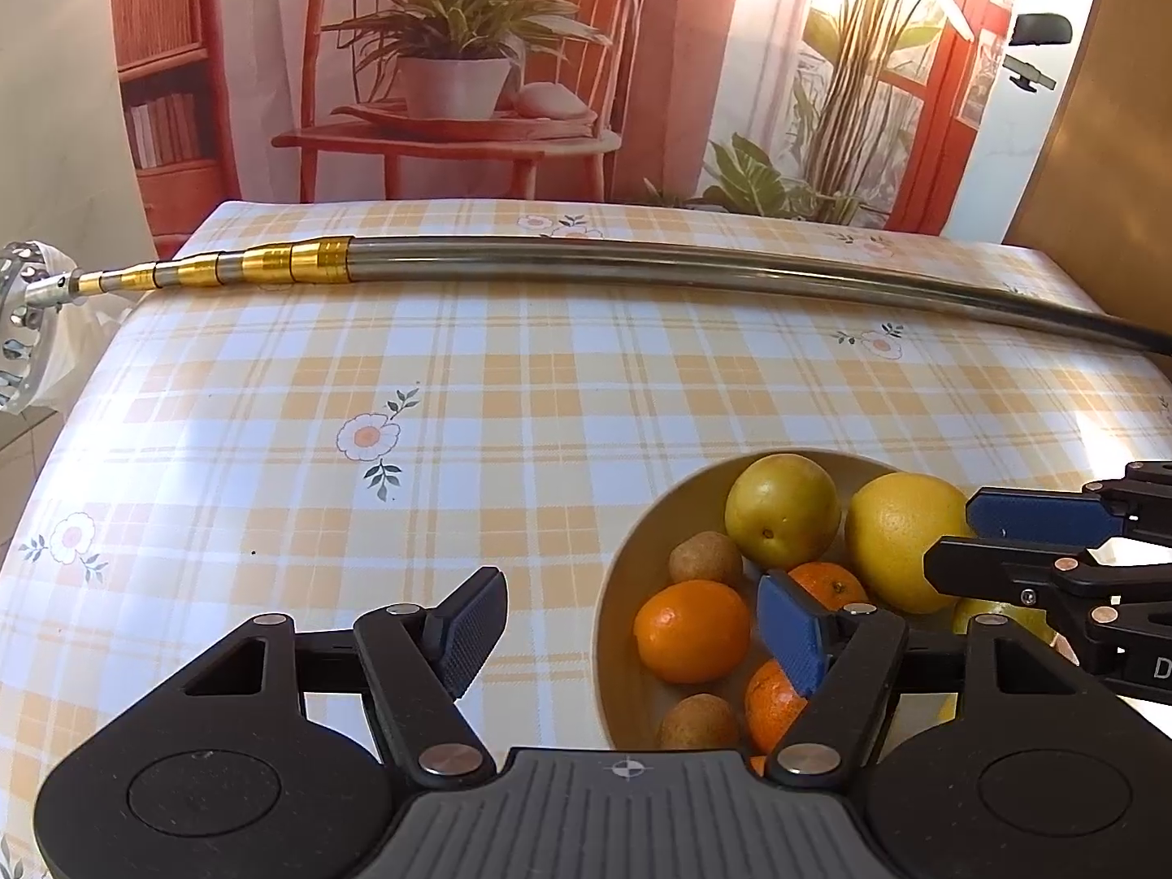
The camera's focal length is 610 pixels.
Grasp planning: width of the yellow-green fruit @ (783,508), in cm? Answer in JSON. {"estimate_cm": 4.4}
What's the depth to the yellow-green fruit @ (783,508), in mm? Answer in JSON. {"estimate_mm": 217}
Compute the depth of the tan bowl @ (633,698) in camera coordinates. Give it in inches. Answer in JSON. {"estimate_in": 7.1}
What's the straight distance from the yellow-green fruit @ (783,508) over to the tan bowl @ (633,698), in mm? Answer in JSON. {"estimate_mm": 87}
